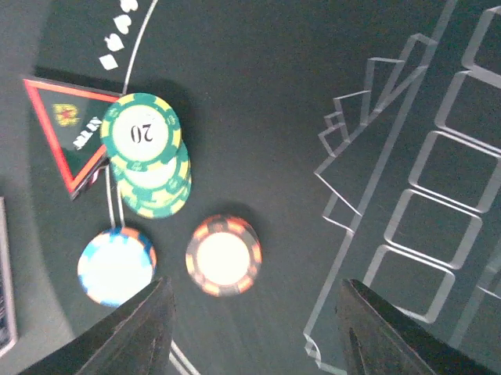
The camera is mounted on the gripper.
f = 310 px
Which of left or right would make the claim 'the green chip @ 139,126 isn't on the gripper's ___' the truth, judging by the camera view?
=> Right.
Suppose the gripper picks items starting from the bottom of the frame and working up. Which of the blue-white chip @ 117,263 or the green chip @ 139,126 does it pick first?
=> The blue-white chip.
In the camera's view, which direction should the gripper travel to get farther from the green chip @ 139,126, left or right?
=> Right.
